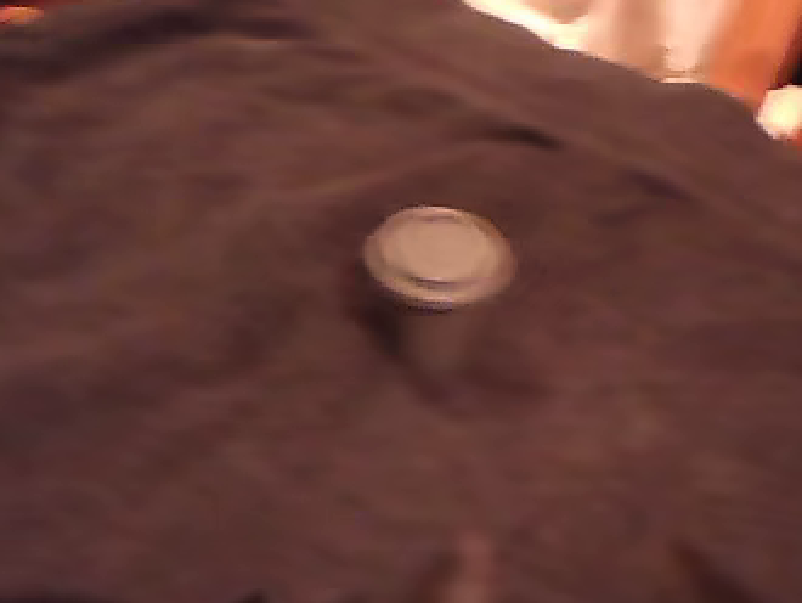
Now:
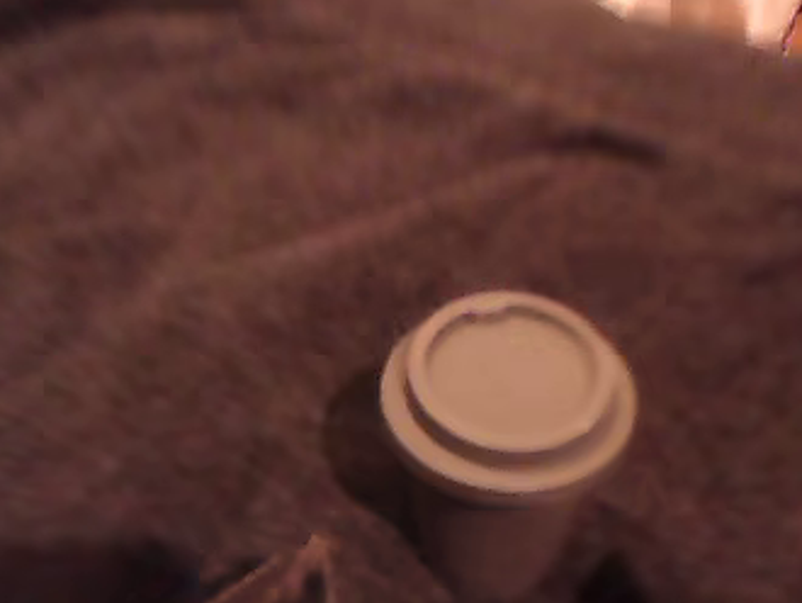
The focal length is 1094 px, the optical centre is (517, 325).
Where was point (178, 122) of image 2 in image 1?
[254, 107]
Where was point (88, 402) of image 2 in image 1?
[206, 262]
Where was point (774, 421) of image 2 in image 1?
[601, 300]
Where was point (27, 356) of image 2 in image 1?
[170, 236]
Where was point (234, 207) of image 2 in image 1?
[289, 161]
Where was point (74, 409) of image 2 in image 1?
[199, 265]
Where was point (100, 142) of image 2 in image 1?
[206, 117]
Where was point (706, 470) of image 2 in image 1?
[556, 322]
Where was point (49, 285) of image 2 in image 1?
[180, 199]
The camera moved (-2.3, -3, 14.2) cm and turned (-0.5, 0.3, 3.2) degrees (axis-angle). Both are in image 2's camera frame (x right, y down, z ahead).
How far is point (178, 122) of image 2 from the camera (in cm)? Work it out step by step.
Match in image 1: (254, 107)
Lens distortion: small
Without the rotation = (254, 107) rotated by (0.5, -0.3, -3.2) degrees = (235, 112)
Disparity in x = 235 - 178 = 57 px
Pixels from centre = 235 - 517 = -282 px
Depth = (focal length × move right - pixels from centre × move ahead) / disparity = (1094 × (-2.3) - (-282) × 14.2) / 57 = (-2516.2 - (-4004.4)) / 57 = 1488.2 / 57 = 26.1 cm
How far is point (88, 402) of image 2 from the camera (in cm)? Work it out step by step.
Match in image 1: (206, 262)
Lens distortion: small
Without the rotation = (206, 262) rotated by (0.5, -0.3, -3.2) degrees = (196, 270)
Disparity in y = 270 - 402 = -132 px
Pixels from centre = 270 - 325 = -55 px
Depth = (focal length × move down - pixels from centre × move ahead) / disparity = (1094 × (-3) - (-55) × 14.2) / (-132) = (-3282 - (-781)) / (-132) = -2501 / (-132) = 18.9 cm
